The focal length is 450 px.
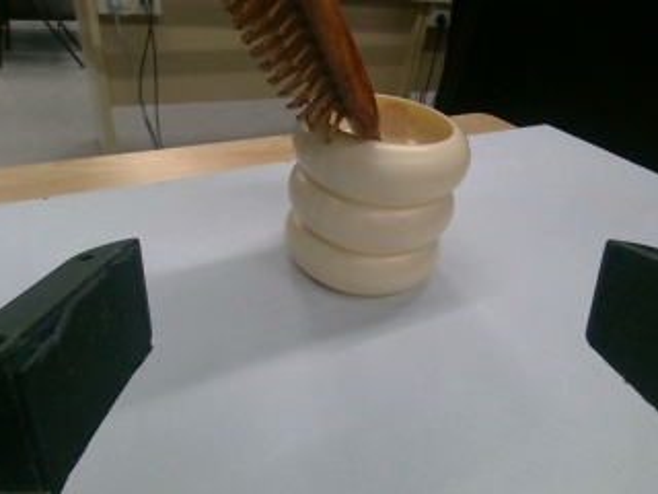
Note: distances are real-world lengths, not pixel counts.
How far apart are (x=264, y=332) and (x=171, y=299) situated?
59mm

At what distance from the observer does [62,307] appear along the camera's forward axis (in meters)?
0.07

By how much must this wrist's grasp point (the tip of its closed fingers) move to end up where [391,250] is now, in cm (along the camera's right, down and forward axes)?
(2.8, 0.0, 14.4)

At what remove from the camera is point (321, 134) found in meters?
0.23

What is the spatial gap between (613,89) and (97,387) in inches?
49.72

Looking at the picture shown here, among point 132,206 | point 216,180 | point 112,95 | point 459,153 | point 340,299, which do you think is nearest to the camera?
point 459,153

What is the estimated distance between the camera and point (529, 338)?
0.27m

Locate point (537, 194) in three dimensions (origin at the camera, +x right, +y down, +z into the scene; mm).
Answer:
(198, -50, 427)

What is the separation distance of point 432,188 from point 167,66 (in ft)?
4.54

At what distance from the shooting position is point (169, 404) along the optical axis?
20.2 cm

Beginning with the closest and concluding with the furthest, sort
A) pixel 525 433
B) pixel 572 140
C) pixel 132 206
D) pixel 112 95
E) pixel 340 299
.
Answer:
pixel 525 433 < pixel 340 299 < pixel 132 206 < pixel 572 140 < pixel 112 95

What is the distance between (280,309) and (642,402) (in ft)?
0.66

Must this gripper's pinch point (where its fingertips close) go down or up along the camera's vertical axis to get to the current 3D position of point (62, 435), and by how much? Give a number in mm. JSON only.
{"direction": "down", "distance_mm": 25}

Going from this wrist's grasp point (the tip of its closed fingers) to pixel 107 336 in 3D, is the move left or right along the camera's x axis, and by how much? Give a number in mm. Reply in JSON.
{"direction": "left", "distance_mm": 46}

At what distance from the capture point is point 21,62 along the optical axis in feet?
8.73

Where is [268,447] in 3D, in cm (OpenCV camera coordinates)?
(-2.6, 8.6, 19.1)

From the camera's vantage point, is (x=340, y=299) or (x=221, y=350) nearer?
(x=221, y=350)

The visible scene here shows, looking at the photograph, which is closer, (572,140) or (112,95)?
(572,140)

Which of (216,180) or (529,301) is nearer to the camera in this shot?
(529,301)

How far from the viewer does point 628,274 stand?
8.6 cm

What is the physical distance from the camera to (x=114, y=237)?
0.962ft

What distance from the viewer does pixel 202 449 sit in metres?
0.19

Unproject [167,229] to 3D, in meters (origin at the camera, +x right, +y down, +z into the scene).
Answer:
(-0.113, -0.012, 0.309)

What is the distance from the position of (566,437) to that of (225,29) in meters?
1.49

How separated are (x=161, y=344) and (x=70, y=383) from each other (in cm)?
17.3

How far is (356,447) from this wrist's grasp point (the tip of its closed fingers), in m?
0.12

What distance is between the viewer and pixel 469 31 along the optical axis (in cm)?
130.9
